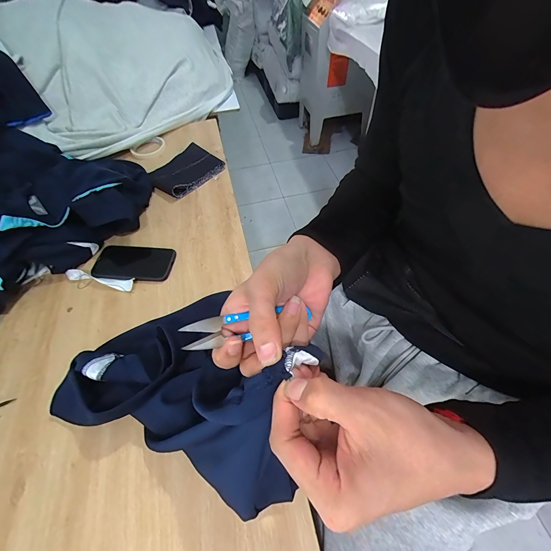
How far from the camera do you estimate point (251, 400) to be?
21.8 centimetres

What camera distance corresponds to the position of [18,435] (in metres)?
0.41

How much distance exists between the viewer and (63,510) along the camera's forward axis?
13.95 inches

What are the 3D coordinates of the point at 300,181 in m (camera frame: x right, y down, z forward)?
(0.171, -0.651, 2.003)

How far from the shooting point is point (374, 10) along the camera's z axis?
132.8cm

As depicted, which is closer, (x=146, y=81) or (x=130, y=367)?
(x=130, y=367)

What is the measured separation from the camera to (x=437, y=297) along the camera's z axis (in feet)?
1.11

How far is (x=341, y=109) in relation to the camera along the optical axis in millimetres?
2032

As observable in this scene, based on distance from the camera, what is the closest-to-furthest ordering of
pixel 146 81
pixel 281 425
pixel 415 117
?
pixel 281 425, pixel 415 117, pixel 146 81

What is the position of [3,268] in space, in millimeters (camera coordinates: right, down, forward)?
(-470, -11, 498)

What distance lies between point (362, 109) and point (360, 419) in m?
2.29

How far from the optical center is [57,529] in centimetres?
34.4

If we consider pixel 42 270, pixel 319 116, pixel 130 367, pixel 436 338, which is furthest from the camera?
pixel 319 116

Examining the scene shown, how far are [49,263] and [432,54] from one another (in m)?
0.66

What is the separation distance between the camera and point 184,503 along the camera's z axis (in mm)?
353

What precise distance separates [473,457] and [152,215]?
0.68 metres

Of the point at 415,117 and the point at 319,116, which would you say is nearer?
the point at 415,117

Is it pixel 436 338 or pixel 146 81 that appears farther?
pixel 146 81

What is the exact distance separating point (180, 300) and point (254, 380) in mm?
349

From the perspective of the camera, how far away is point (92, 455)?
15.35 inches

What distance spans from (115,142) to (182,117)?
0.21 metres

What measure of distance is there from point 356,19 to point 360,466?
1.75 m

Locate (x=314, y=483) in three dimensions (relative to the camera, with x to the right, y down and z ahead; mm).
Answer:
(23, 124, 172)
